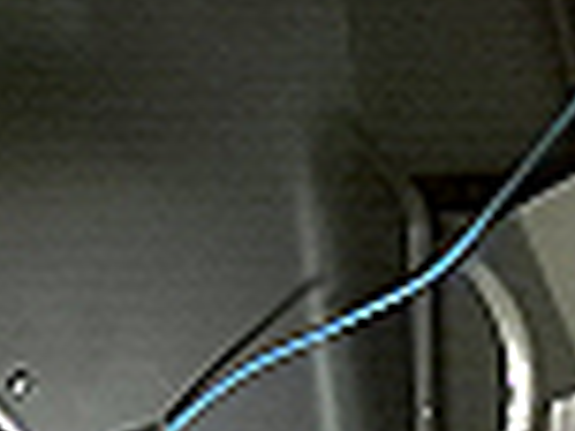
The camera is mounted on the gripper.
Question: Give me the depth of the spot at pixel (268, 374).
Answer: 32.6 cm.

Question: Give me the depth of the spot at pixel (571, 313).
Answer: 27.1 cm.

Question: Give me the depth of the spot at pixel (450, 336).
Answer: 31.4 cm.

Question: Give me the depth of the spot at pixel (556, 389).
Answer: 27.9 cm.

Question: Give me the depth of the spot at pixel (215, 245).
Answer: 31.9 cm.

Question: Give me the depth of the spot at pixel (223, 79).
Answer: 32.2 cm.

